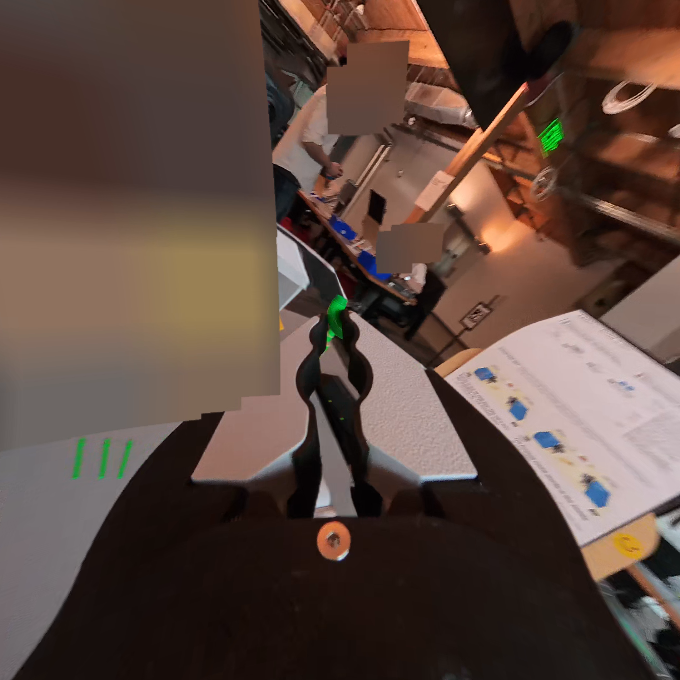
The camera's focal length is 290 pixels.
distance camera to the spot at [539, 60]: 2.586m
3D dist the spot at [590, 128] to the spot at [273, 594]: 5.403m
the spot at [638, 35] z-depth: 2.409m
